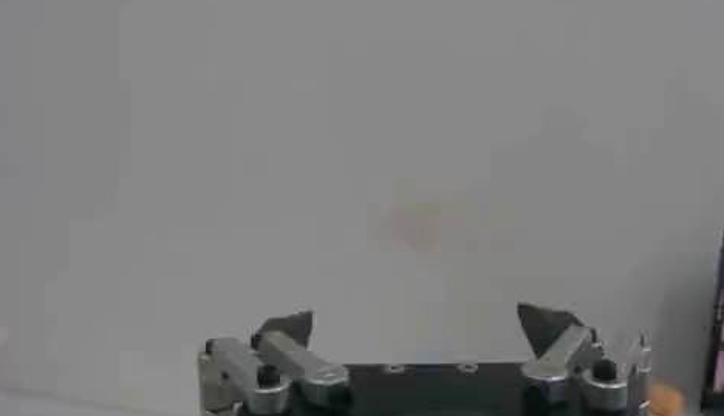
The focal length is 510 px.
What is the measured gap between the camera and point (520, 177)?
0.71 m

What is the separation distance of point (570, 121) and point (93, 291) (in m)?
0.69

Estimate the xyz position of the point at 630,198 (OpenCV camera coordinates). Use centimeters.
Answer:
(40.0, -1.4, 72.4)

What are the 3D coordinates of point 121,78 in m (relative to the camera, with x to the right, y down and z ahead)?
(-0.310, -0.169, 0.667)

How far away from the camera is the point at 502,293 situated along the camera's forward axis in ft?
2.37

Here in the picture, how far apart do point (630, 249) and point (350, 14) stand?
53.1 centimetres

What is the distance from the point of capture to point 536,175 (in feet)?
2.34

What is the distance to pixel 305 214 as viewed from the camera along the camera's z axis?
69.6 cm

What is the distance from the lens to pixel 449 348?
2.369 feet

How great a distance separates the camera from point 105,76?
2.184ft

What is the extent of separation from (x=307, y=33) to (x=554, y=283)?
49.9 centimetres

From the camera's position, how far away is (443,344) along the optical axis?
0.72 meters

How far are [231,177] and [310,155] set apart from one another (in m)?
0.11

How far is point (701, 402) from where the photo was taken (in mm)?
655

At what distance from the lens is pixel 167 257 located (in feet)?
2.26

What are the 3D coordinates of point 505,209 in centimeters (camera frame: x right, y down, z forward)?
(20.6, 0.2, 71.3)

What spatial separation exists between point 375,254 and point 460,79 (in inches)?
10.68

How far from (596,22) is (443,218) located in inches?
14.24
